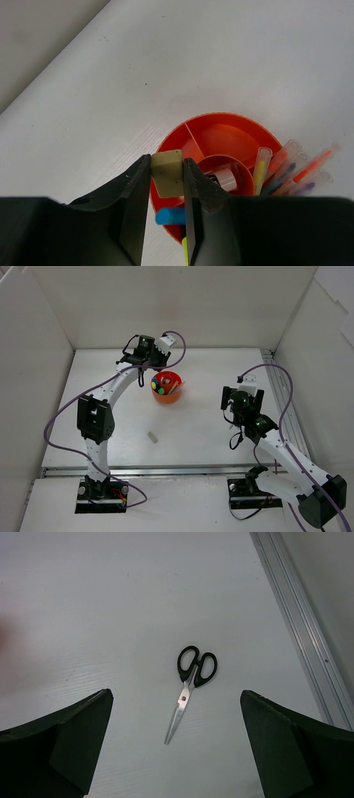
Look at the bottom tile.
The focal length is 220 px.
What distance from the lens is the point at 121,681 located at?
33.8 centimetres

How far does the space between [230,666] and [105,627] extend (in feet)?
0.715

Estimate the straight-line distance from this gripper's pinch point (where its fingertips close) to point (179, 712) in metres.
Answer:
0.188

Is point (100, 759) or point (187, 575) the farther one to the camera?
point (187, 575)

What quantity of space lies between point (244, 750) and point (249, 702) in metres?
0.228

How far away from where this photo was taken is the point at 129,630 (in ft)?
1.196

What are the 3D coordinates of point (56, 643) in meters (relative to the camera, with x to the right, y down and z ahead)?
(-0.189, -0.034, 0.346)

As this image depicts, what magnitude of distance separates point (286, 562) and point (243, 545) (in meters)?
0.104

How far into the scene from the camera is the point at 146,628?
0.368 metres

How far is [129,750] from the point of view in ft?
1.016

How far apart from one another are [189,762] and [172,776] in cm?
3.0

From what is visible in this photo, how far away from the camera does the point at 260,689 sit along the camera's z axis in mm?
355

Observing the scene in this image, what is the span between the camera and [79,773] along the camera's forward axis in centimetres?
10.3

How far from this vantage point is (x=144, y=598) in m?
0.385

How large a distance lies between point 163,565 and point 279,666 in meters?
0.277

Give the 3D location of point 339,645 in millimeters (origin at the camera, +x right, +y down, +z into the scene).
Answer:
(328, -37, 430)

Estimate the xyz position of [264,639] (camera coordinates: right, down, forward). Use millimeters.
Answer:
(158, -44, 383)

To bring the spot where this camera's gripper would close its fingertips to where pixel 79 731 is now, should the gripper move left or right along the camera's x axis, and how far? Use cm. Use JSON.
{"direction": "left", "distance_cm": 4.5}

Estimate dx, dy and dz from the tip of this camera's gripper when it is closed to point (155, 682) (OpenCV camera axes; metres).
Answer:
(-0.031, 0.007, 0.194)

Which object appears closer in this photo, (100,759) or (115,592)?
(100,759)

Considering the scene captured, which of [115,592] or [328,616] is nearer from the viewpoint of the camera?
[115,592]

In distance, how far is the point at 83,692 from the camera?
0.328 meters

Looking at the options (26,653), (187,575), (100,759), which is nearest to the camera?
(100,759)

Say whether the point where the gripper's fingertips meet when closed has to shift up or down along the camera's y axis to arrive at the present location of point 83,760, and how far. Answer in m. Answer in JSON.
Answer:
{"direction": "down", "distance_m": 0.026}

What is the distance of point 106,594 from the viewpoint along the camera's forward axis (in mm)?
380

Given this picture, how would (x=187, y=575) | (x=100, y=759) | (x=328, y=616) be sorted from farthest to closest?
(x=328, y=616) > (x=187, y=575) > (x=100, y=759)

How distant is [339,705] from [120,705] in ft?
1.229
